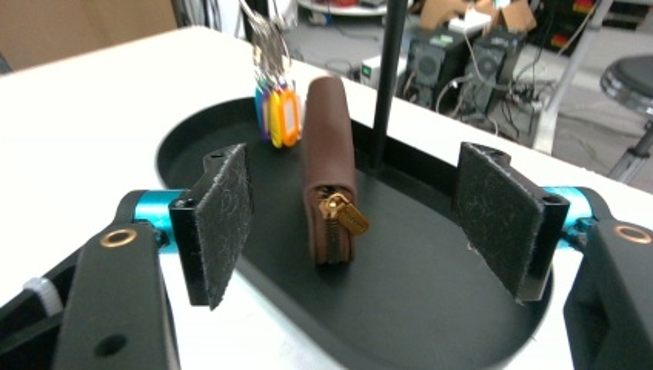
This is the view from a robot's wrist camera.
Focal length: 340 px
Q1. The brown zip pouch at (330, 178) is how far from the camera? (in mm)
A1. 152

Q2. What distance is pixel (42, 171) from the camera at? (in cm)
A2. 28.2

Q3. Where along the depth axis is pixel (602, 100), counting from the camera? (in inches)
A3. 66.6

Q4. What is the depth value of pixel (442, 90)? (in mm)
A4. 1459

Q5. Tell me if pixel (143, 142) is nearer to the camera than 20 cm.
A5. No.

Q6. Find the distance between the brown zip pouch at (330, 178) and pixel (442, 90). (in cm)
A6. 146.1

